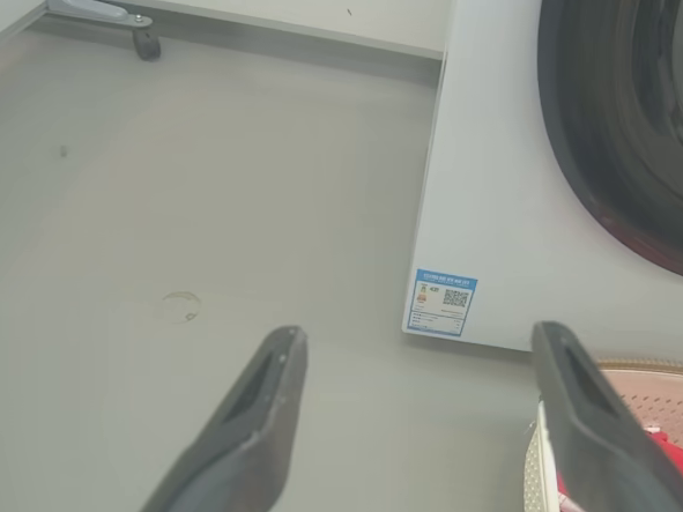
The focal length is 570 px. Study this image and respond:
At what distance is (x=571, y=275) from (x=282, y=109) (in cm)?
67.9

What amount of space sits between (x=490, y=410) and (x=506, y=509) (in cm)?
11.6

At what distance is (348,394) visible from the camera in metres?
0.646

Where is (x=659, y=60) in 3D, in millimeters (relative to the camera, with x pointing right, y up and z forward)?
(224, 139, 379)

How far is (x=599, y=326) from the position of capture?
1.959 feet

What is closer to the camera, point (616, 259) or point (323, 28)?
point (616, 259)

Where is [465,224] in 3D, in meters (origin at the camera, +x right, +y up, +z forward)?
(0.120, 0.030, 0.540)

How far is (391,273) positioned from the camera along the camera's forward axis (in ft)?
2.575

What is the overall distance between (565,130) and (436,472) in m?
0.372

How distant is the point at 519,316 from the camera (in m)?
0.614

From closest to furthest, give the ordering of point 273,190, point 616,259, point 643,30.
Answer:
1. point 643,30
2. point 616,259
3. point 273,190

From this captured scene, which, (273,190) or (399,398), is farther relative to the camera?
(273,190)

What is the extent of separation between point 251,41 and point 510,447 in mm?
980

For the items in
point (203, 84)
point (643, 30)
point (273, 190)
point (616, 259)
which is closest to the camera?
point (643, 30)

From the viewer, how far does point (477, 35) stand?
414mm

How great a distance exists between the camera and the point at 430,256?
1.900 feet

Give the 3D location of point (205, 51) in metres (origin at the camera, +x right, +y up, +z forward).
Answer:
(-0.265, 0.405, 1.212)

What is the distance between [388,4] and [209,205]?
51.5 centimetres

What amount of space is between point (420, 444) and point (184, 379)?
0.897 ft

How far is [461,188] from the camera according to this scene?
512mm

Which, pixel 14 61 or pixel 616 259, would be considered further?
pixel 14 61

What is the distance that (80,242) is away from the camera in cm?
81.3

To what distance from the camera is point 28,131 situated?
995 millimetres
